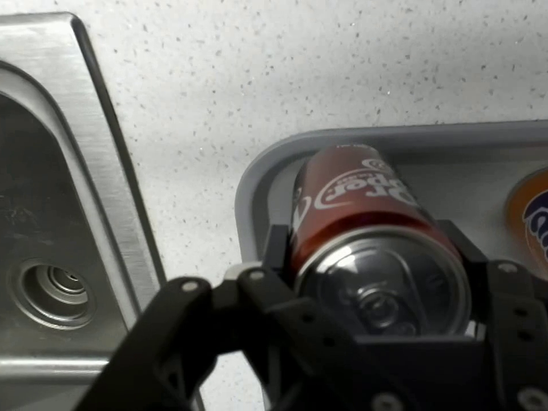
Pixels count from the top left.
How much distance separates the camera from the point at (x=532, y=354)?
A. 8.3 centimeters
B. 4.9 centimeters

A

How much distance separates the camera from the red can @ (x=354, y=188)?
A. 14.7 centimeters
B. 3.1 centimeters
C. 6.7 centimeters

A

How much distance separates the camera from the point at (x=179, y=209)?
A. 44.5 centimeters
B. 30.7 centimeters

B

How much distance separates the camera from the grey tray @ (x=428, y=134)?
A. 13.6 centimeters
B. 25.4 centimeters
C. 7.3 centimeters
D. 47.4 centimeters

B

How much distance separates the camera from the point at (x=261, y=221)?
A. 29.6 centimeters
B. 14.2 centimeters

A

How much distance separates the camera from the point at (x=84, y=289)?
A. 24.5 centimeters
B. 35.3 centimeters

B

